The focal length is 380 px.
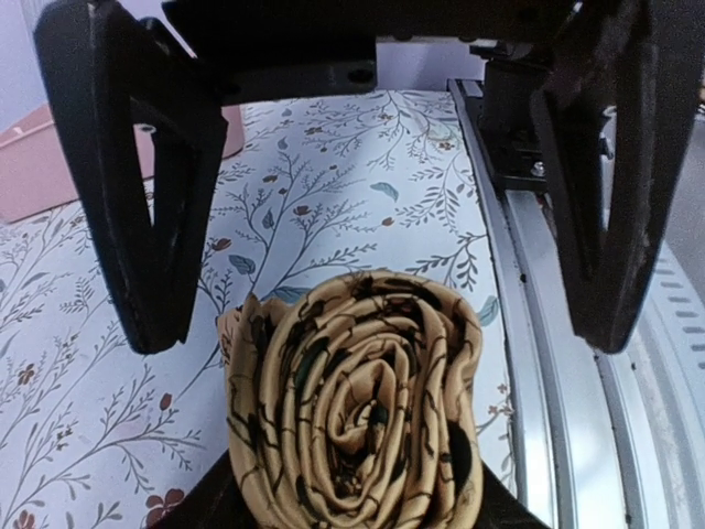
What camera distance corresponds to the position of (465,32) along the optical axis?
0.276 feet

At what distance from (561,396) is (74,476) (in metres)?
0.203

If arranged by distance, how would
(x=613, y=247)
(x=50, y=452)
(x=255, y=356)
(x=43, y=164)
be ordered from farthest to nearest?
1. (x=43, y=164)
2. (x=50, y=452)
3. (x=255, y=356)
4. (x=613, y=247)

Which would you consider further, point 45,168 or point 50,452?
point 45,168

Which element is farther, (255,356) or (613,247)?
(255,356)

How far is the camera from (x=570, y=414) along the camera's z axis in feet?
0.395

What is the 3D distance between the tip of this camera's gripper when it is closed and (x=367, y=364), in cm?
2.5

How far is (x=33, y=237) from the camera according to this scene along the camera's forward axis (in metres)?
0.255

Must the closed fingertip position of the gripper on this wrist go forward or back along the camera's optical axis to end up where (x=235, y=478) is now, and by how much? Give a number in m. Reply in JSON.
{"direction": "back", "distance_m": 0.025}

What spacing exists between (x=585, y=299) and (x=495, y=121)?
0.264m

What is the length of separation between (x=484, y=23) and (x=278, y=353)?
0.319ft

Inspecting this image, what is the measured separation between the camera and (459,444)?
0.069 metres

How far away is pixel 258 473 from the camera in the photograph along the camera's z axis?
0.211 ft

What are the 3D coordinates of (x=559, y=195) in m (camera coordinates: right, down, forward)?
(0.055, -0.017, 0.087)

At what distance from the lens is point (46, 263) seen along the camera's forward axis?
0.223 m

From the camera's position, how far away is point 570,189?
82mm

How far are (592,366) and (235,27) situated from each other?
181 millimetres

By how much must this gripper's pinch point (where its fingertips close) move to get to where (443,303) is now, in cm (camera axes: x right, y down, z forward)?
(2.5, -4.0, 0.3)

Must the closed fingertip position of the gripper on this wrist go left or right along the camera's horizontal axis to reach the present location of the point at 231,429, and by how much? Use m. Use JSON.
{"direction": "left", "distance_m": 0.024}

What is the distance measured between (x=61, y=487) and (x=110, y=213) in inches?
5.34

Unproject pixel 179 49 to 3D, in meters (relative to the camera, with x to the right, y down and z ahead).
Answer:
(-0.045, -0.056, 0.083)

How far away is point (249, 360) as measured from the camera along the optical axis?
8.2 cm

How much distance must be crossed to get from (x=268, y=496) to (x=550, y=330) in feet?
0.466

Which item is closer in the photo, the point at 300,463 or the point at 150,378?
the point at 300,463

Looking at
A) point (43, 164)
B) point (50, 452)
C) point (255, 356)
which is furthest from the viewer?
point (43, 164)

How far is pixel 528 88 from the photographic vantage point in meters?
0.257

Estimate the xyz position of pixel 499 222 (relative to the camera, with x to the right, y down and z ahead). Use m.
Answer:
(0.092, -0.023, 0.217)
